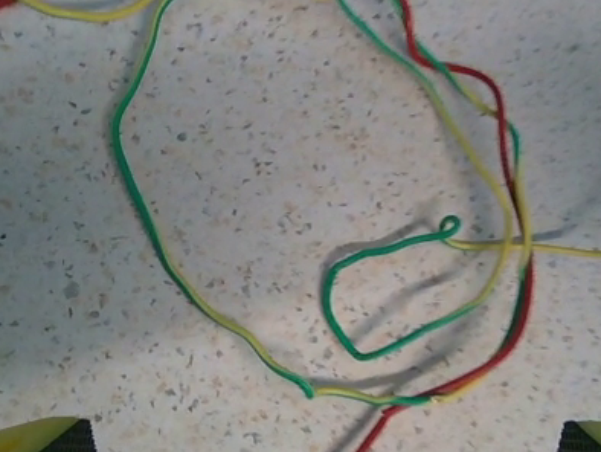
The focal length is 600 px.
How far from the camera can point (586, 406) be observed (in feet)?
0.777

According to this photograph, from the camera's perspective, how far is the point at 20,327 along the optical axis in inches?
6.82

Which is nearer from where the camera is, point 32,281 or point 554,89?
point 32,281

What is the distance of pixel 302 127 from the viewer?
0.223 meters

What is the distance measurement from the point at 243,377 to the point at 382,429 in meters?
0.050

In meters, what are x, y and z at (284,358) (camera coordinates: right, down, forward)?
(-0.005, 0.044, 0.198)

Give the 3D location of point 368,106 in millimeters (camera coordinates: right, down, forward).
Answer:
(27, -48, 236)

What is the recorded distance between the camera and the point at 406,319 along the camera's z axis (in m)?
0.218

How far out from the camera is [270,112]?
220mm

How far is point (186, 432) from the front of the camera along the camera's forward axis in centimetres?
18.2

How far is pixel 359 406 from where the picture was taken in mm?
203

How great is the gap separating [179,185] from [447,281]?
4.23 inches

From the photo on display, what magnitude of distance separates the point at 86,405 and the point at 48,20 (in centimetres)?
12.5

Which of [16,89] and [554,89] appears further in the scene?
[554,89]

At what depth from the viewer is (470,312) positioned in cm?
22.9

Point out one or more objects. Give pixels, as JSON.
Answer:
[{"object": "green-yellow cable", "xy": [119, 150]}, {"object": "red cable", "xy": [371, 439]}]

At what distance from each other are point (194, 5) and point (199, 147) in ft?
0.184

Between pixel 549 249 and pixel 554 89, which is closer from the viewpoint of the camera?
pixel 549 249
